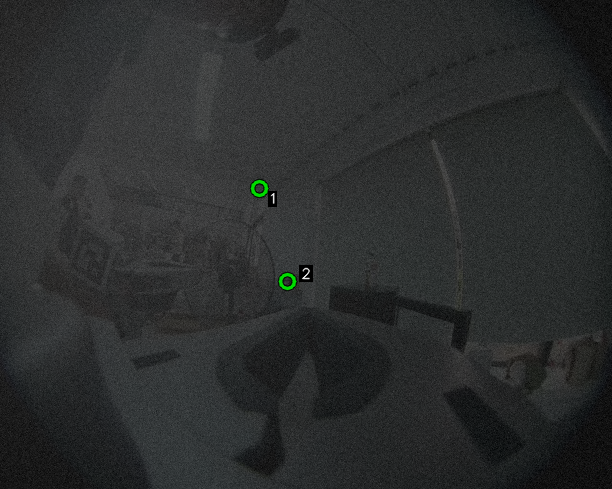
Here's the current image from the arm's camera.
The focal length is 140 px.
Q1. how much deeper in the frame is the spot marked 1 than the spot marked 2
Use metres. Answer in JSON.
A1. {"estimate_m": 0.48}

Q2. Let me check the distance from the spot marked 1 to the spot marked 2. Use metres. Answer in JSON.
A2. {"estimate_m": 1.78}

